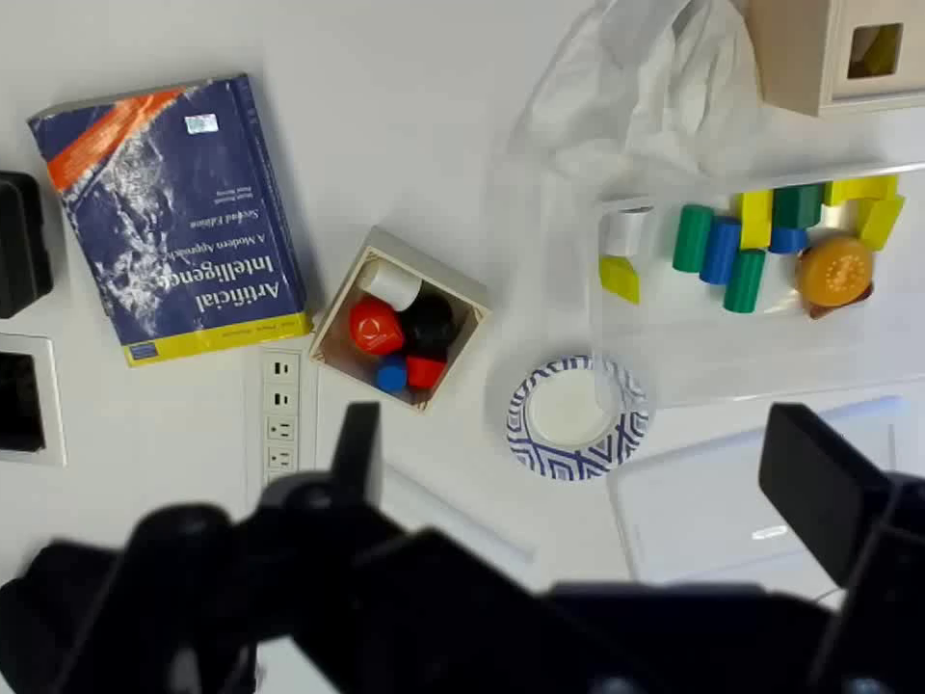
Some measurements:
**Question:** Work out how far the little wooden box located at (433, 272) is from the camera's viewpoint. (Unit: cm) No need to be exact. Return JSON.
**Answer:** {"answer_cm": 69}

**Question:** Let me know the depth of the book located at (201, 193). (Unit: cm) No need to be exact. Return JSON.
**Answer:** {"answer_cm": 64}

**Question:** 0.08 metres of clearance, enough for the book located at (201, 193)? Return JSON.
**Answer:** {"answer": false}

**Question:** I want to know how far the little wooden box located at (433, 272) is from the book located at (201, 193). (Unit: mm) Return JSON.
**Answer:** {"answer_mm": 224}

